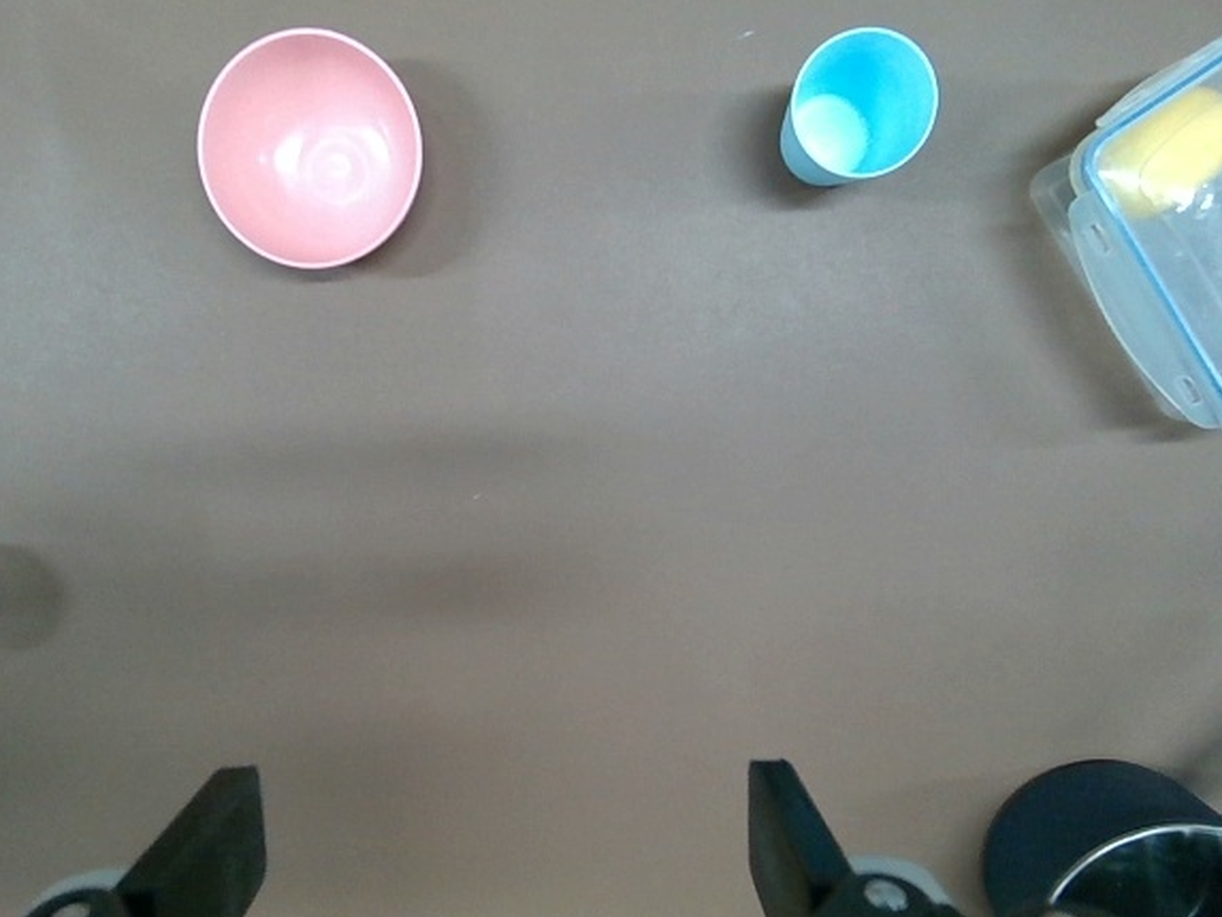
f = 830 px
In a Cartesian frame with y pointing up over the image, would subtracting the y of the dark mug from the y of the blue cup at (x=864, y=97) give a negative or positive number? Answer in JSON.
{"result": "positive"}

If objects were handed over in order from the top of the image to the bottom, which of the dark mug or the blue cup would be handed over first? Answer in JSON.
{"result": "the blue cup"}

What sign is the blue cup's horizontal offset from centre if rightward counts as positive, negative or positive? Answer in JSON.
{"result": "positive"}

A curtain drawn across the picture starting from the right side would cover which first, the blue cup or the dark mug? Answer in JSON.
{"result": "the dark mug"}

